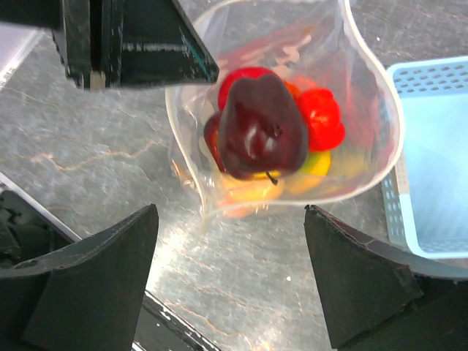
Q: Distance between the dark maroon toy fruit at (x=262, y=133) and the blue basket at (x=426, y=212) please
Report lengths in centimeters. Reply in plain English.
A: Going straight from the dark maroon toy fruit at (x=262, y=133) to the blue basket at (x=426, y=212) covers 28.2 cm.
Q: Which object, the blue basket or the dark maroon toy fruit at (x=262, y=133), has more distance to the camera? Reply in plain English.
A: In this photo, of the blue basket and the dark maroon toy fruit at (x=262, y=133), the more distant one is the blue basket.
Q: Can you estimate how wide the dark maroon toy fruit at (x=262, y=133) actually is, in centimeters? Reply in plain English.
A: From the image, the width of the dark maroon toy fruit at (x=262, y=133) is estimated at 7.2 cm.
